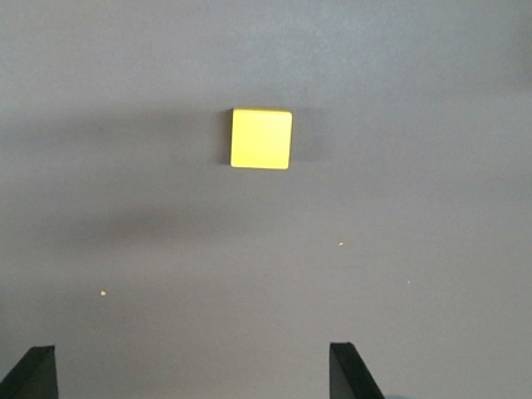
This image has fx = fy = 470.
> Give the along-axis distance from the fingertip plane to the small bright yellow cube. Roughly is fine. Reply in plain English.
Only counting the approach direction, the small bright yellow cube is forward of the fingertip plane by 0.25 meters.
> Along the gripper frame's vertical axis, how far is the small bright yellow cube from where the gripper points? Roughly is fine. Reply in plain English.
The TCP, moving up or down in the tool frame to center on the small bright yellow cube, needs to go 0.08 meters up.
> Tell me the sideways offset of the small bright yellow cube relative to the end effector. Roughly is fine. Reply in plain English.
Seen from the wrist camera, the small bright yellow cube is offset from the fingertips by 0.04 meters right.
